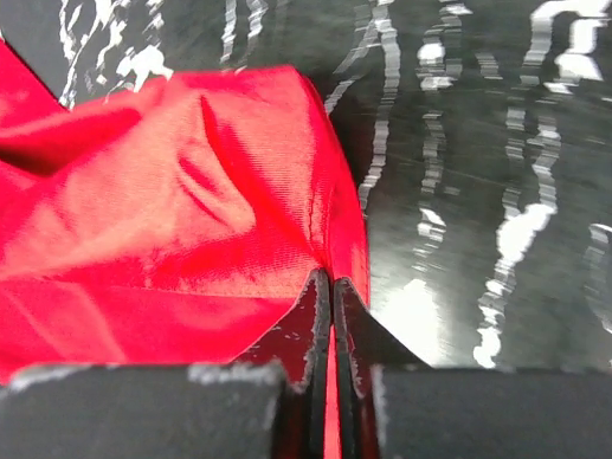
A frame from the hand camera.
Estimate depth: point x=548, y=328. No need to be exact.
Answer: 20 cm
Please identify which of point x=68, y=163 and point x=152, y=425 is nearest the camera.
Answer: point x=152, y=425
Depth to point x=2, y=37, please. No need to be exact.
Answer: 25 cm
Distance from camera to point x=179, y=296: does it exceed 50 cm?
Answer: no
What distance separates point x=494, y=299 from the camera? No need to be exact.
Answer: 20 cm
